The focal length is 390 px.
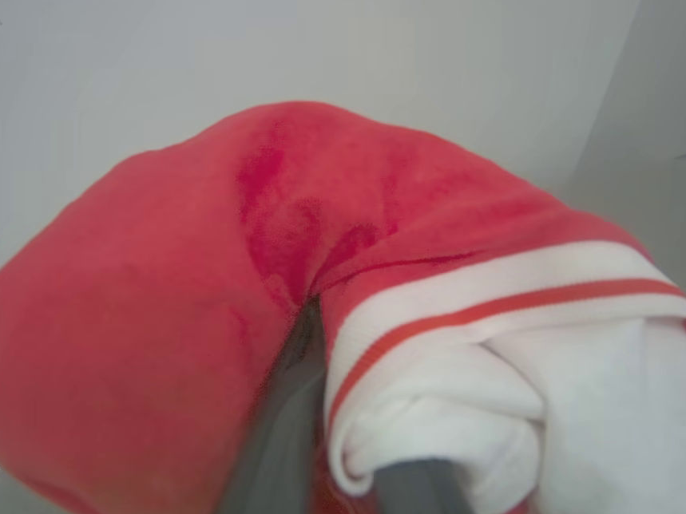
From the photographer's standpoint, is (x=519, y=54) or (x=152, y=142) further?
(x=519, y=54)

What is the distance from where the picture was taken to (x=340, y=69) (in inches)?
17.23

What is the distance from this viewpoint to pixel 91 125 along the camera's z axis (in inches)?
15.09

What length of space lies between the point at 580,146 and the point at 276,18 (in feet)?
1.975

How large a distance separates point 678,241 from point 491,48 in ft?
1.162

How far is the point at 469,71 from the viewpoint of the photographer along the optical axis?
19.81 inches

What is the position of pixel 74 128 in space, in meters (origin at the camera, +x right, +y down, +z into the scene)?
(-0.266, -0.128, 0.379)

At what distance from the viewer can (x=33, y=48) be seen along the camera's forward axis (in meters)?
0.321

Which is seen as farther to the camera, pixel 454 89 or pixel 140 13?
pixel 454 89

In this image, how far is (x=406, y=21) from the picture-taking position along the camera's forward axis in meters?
0.425

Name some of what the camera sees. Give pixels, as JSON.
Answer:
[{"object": "garment", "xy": [172, 310]}]

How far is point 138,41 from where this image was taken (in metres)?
0.346

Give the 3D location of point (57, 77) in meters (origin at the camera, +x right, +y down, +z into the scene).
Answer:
(-0.259, -0.163, 0.342)

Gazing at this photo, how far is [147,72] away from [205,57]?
0.057m

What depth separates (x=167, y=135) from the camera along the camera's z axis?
41.7 cm

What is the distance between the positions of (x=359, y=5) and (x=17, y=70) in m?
0.326

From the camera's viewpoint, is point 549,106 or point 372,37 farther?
point 549,106

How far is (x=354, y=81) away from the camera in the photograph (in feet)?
1.490
